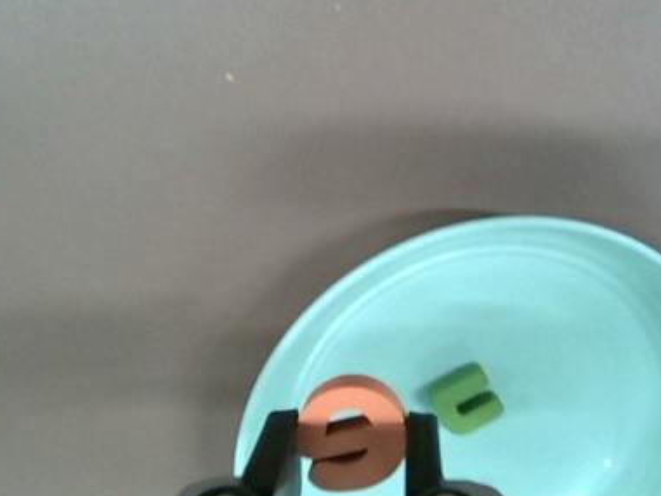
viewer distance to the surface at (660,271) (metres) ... 0.232
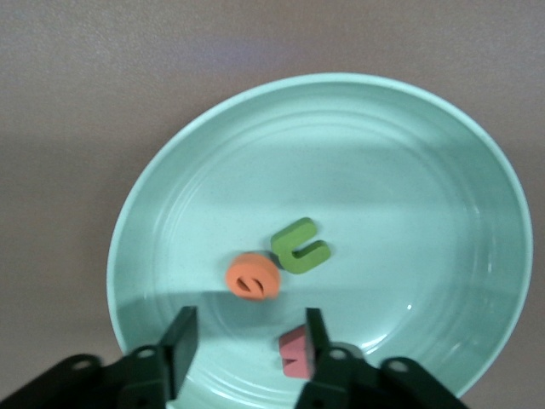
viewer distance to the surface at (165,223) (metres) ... 0.153
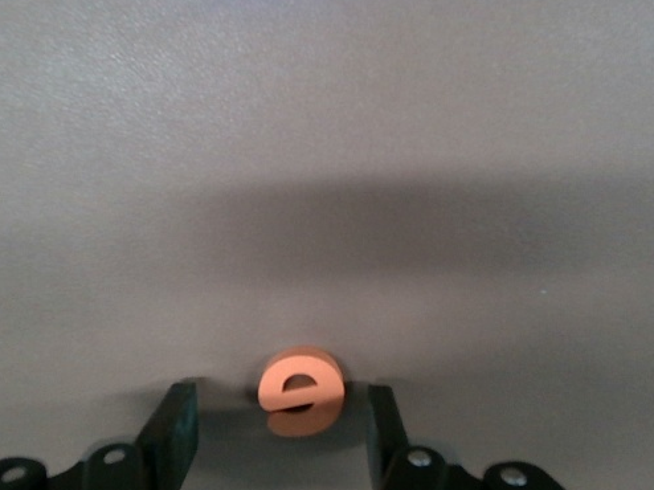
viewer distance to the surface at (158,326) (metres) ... 0.156
